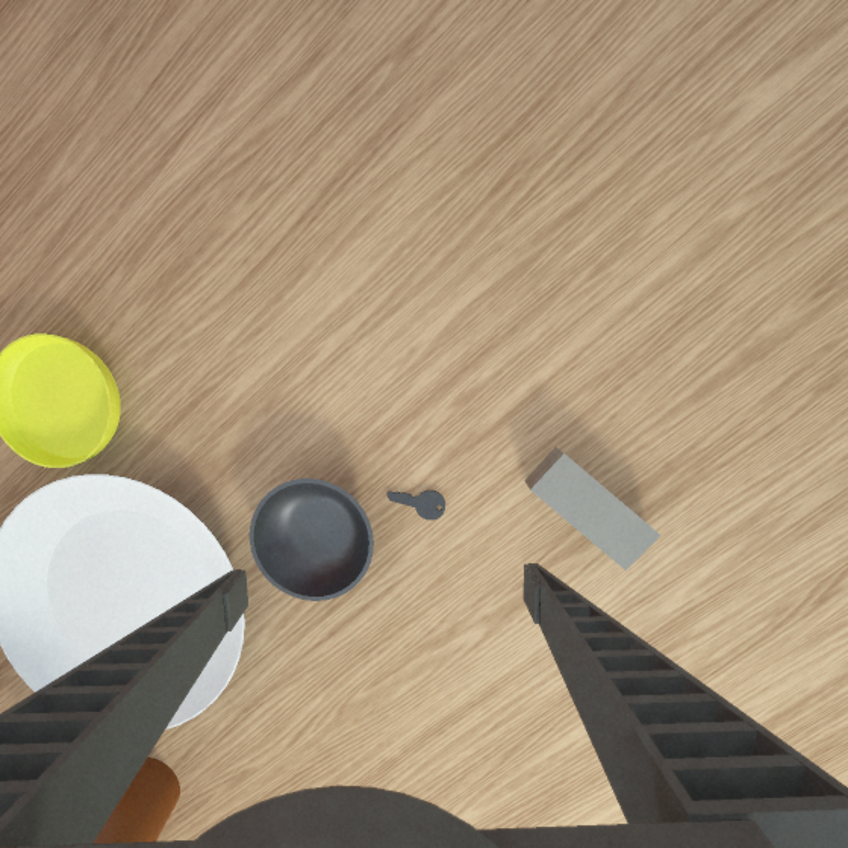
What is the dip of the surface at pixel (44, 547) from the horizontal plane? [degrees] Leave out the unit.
24
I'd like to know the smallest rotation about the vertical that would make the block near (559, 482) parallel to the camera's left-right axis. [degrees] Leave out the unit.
40
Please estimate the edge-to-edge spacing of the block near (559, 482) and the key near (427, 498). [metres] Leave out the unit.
0.055
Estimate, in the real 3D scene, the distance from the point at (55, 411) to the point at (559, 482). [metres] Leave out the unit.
0.353
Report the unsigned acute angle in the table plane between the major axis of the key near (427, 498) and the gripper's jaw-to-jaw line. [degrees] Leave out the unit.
3
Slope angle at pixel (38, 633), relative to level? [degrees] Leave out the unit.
26
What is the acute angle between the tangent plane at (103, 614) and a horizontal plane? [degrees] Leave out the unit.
0
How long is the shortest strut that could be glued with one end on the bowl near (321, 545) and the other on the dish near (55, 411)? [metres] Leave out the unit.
0.118
